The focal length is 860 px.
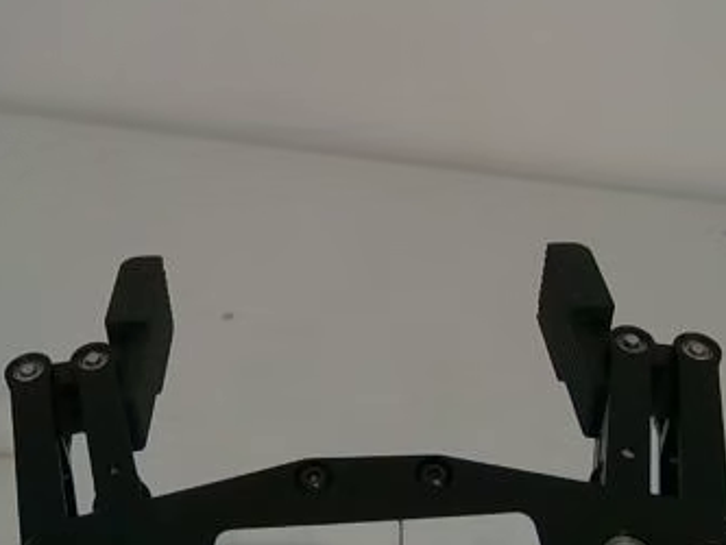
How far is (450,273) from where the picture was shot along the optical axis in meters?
0.400

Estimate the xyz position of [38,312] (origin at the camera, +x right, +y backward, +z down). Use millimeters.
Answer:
(-138, -361, 17)

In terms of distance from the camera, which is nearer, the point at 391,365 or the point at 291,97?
the point at 391,365

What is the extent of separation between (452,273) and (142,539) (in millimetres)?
299

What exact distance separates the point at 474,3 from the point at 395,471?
336 millimetres

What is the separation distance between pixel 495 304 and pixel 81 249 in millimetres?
192

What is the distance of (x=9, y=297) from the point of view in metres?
0.367

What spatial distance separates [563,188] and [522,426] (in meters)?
0.174

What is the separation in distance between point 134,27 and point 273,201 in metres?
0.126

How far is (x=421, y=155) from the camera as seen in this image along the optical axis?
0.476m

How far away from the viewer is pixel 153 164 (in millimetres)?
456

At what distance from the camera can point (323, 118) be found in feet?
1.540

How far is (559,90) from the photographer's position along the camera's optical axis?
0.436 metres

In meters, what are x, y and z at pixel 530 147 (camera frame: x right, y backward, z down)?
(0.090, -0.461, -0.068)

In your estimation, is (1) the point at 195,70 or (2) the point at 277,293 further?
(1) the point at 195,70

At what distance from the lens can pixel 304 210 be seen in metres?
0.433

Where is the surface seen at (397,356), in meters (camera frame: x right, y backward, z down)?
(0.014, -0.355, 0.033)

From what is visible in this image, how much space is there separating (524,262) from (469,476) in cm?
29.9

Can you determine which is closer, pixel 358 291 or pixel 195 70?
pixel 358 291

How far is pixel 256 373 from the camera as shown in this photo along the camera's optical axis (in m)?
0.343

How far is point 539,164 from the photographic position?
0.468 m
